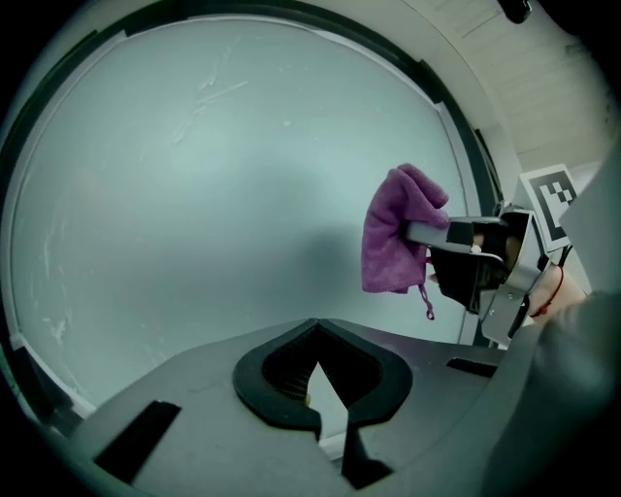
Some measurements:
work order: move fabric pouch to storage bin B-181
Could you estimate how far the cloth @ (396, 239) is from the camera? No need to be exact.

0.13 meters.

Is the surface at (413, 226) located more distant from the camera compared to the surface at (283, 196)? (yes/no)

No.

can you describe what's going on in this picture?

a wide, pale, scuffed surface with a dark and light rim fills most of the view. on the right, a gripper with a black and white marker by it holds up a soft purple pouch-like item with a cord, and part of a person's hand or wrist with a red string shows behind it. grey and black hardware sits along the bottom edge.

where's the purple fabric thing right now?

it's in the jaws of the gripper on the right, over the pale surface.

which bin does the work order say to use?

bin B-181

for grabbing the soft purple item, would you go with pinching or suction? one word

pinching

